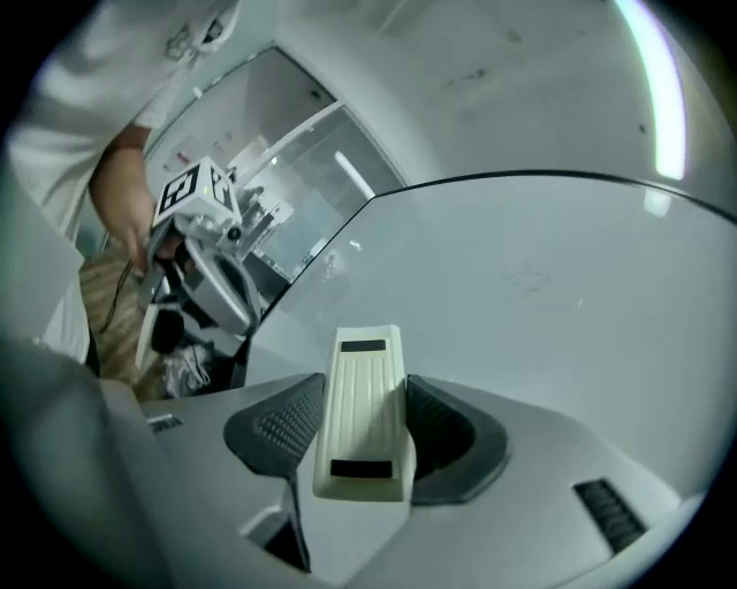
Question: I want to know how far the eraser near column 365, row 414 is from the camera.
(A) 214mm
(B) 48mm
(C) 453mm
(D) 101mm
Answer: D

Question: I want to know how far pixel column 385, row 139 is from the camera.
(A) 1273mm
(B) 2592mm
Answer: A

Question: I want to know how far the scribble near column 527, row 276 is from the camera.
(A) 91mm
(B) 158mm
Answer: B

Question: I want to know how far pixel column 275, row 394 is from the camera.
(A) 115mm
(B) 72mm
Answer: B

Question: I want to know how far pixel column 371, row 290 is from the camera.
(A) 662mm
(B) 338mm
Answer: B

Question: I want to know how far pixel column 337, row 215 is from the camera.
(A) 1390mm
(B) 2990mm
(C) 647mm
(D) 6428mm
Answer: A

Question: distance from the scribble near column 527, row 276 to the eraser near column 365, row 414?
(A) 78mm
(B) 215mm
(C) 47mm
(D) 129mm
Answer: B

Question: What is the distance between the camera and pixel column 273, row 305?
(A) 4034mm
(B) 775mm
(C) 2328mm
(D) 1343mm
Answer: B

